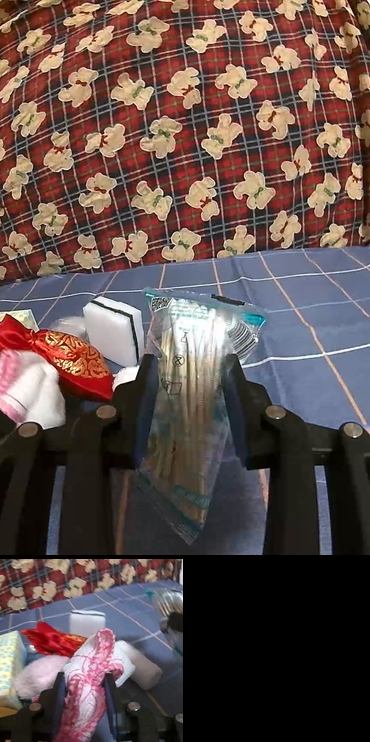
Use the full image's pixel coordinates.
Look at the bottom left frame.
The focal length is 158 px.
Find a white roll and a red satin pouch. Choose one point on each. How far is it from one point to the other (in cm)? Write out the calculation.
White roll: pixel (141, 669), depth ≈ 17.7 cm
Red satin pouch: pixel (50, 640), depth ≈ 15.0 cm
Gap in the image plane ≈ 10.6 cm
Depth gap = 17.7 - 15.0 = 2.7 cm
Straight-line distance = √(gap in the image plane² + depth gap²) = √(10.6² + 2.7²) = 10.9 cm
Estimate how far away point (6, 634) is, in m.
0.226
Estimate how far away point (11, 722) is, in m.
0.069
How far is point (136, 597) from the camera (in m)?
0.439
